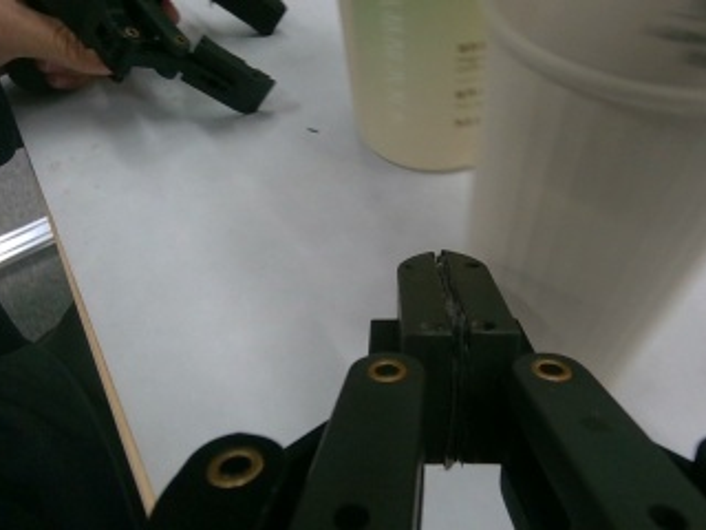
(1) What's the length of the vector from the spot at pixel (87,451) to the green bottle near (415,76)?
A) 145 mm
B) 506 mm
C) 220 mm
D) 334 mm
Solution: C
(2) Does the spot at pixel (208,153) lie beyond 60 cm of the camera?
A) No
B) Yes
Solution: A
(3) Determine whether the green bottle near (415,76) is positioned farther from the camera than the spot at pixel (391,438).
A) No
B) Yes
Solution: B
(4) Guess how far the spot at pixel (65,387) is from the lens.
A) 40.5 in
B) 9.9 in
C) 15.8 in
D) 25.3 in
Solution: B
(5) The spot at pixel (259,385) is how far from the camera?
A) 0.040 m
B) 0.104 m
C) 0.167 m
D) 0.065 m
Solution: C
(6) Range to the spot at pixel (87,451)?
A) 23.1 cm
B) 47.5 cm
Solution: A
